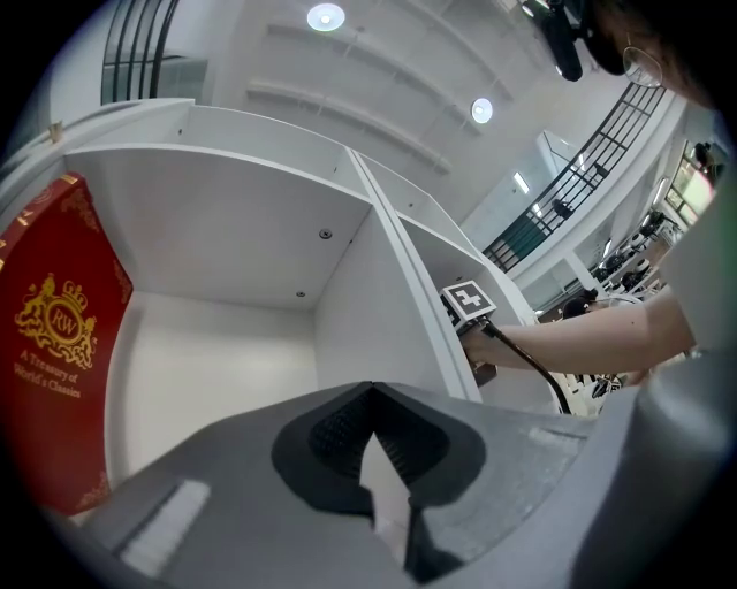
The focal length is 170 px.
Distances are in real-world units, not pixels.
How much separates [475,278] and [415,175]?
3600mm

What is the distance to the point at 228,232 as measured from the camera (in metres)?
0.16

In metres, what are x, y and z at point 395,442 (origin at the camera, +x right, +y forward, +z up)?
(0.014, 0.080, -0.083)

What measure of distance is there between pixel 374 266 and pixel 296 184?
110mm

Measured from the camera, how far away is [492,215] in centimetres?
332.5

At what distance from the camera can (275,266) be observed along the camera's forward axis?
21.8 centimetres

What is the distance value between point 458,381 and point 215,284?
1.042ft

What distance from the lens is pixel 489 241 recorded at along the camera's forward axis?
3.39m

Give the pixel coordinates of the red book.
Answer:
(52,344)

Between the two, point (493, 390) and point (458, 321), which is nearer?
point (458, 321)

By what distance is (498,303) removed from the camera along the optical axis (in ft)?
0.99

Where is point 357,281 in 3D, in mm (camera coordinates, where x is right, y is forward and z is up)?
(-14, 188, 15)

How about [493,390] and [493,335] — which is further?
[493,390]

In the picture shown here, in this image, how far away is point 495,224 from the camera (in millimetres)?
3267

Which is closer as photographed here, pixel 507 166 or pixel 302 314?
pixel 302 314

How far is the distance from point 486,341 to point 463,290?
83 mm

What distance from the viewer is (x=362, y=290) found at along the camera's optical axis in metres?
0.18

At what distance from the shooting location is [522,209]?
2792 mm
